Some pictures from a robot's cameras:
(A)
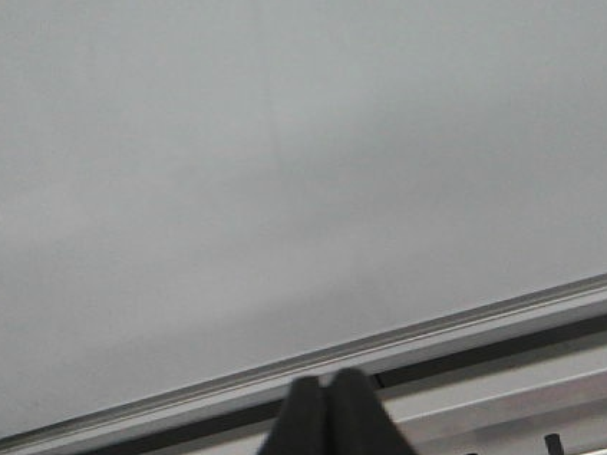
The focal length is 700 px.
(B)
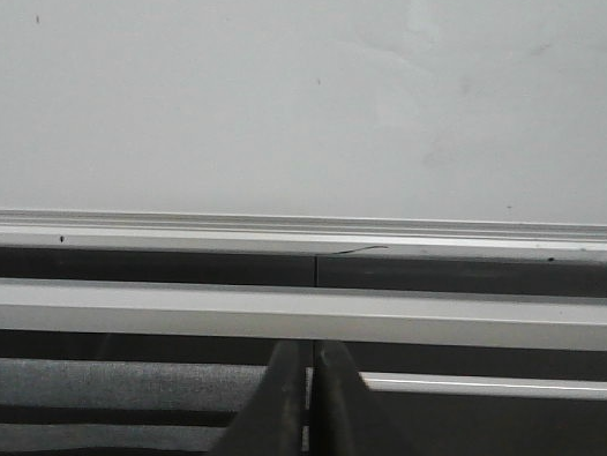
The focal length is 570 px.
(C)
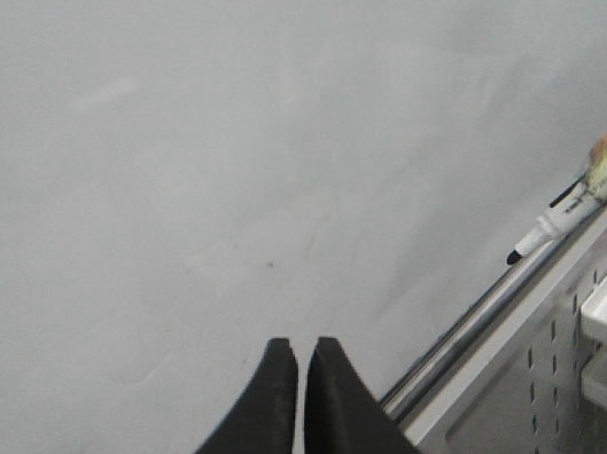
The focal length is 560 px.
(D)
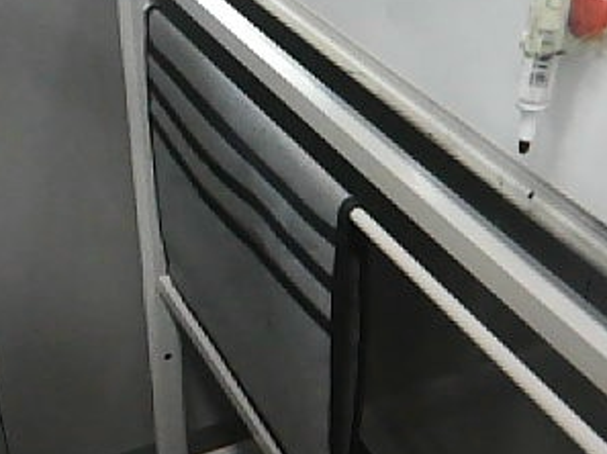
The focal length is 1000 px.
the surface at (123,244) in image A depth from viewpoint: 10 in
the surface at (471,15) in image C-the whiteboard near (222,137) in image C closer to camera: the whiteboard near (222,137) in image C
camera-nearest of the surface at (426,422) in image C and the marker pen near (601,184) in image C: the marker pen near (601,184) in image C
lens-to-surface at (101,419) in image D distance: 53 in
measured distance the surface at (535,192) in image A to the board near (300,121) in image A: 4 in
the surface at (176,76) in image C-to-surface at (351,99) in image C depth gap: 2 in
